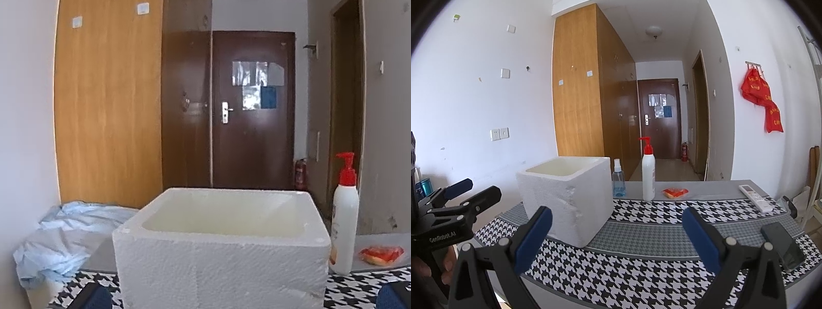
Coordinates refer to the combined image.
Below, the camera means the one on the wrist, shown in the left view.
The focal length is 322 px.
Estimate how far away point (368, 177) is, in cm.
209.2
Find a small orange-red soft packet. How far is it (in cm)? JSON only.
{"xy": [381, 254], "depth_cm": 53.1}
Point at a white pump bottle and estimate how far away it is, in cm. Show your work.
Location: (346, 215)
Endpoints: (339, 273), (351, 151)
Apparent span = √((351 - 339)² + (273 - 151)²) = 123 px
True span ≈ 20.0 cm
Distance = focal length × true span / apparent span = 322 × 20.0 / 123 = 52.4 cm
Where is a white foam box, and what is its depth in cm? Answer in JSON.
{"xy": [222, 286], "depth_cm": 24.9}
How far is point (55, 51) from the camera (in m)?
1.345
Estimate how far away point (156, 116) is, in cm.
144.7
